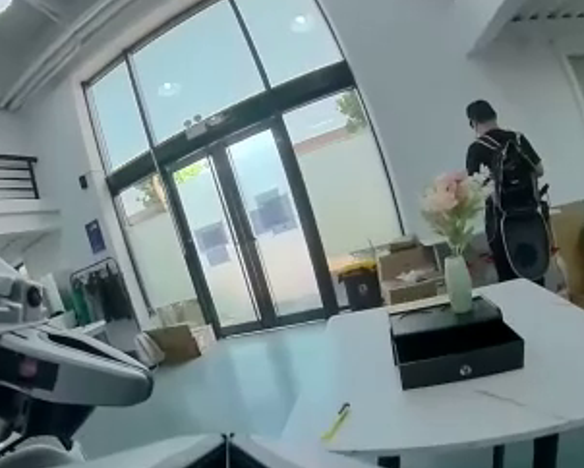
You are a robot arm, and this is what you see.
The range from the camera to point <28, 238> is 3.72 meters.
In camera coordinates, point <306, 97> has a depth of 3.38 meters.
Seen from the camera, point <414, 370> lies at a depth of 0.50 meters.
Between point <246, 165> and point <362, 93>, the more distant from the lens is point <246, 165>.
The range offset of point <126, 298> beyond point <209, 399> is 1.34 meters.
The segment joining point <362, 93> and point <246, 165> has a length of 1.53 meters.
